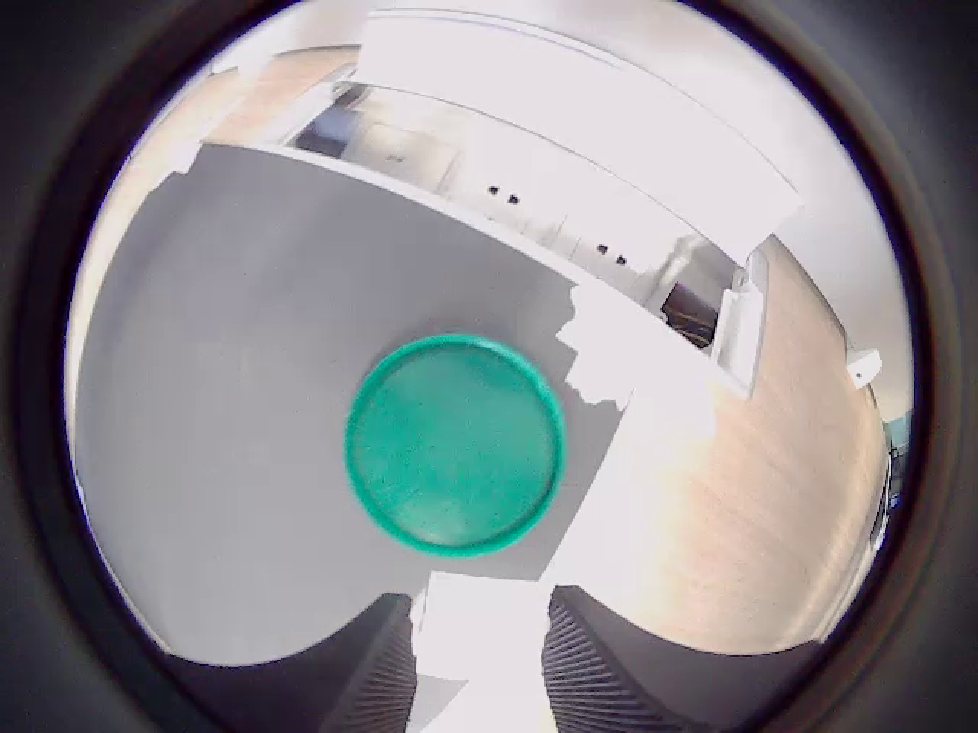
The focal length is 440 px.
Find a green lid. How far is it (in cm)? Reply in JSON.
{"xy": [454, 445], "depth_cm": 16.6}
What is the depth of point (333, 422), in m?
0.16
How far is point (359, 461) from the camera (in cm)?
15.8
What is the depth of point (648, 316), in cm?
19.2
